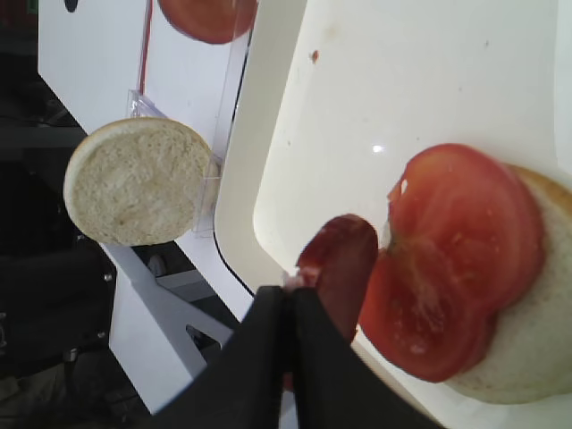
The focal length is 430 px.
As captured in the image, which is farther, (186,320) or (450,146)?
(186,320)

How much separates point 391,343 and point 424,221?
0.175 ft

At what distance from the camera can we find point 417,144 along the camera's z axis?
186mm

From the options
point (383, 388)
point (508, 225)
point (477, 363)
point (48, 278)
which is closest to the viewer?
point (383, 388)

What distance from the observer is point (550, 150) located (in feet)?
0.486

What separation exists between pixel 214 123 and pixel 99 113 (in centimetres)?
22.4

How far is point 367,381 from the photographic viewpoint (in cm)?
7.5

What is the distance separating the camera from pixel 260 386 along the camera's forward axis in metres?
0.073

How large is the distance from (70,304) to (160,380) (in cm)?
11.6

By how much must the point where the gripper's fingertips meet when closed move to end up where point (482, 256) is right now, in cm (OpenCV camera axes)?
(6.4, -1.4, 2.6)

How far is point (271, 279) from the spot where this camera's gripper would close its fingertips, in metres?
0.139

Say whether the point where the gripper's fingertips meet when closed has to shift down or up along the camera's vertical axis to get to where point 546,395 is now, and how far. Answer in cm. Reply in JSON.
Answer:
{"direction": "down", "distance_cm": 3.3}

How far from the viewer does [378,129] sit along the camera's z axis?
200 mm

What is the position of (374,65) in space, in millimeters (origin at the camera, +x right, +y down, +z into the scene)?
(39, -61, 198)

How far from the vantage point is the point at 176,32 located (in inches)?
13.06

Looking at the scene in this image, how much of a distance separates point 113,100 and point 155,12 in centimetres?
11.8

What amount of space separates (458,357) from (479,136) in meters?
0.081

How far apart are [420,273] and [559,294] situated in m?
0.044

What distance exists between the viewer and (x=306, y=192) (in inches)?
9.49

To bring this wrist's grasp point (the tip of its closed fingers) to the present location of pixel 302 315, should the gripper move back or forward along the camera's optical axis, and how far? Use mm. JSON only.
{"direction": "back", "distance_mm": 20}

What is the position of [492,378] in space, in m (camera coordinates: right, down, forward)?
(0.073, 0.064, 0.159)

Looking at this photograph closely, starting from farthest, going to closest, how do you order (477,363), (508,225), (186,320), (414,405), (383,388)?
(186,320), (414,405), (477,363), (508,225), (383,388)

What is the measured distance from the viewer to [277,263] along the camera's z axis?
0.267 metres

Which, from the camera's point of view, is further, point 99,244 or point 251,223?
point 99,244

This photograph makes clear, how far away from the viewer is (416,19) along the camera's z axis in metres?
0.181

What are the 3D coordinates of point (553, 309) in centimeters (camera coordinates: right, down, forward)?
(8.5, 3.5, 14.1)

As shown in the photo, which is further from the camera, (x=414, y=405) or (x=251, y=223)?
(x=251, y=223)
